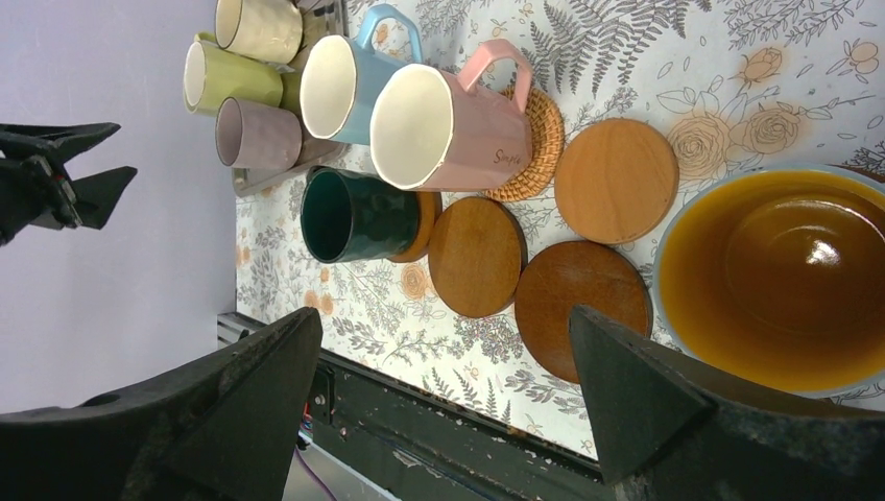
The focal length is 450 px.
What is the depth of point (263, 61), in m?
0.618
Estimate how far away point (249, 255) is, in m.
0.759
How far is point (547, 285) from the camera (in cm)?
35.8
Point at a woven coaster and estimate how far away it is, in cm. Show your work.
Position in the image: (537, 136)
Opposite edges: (511, 200), (555, 104)
Size in the image = sqrt((555 - 511)^2 + (200 - 104)^2) = 106 px
True size: about 8.4 cm
Depth = focal length * true size / size in the image = 450 * 8.4 / 106 = 35.7 cm
